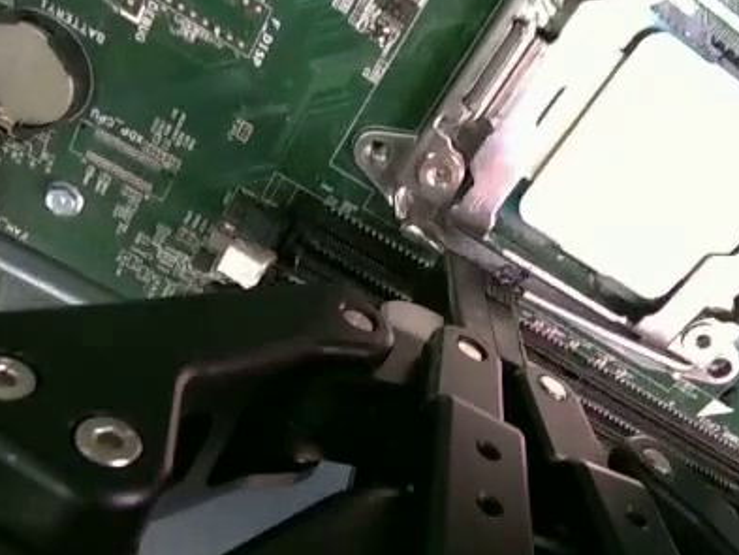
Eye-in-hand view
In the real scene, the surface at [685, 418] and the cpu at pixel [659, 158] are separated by 7cm, point to point.
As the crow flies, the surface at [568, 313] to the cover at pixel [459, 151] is 5cm.
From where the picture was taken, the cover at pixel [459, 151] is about 15cm away.
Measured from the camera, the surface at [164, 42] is 15cm away.
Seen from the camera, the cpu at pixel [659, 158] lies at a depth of 14cm.
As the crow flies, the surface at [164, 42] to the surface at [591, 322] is 11cm.
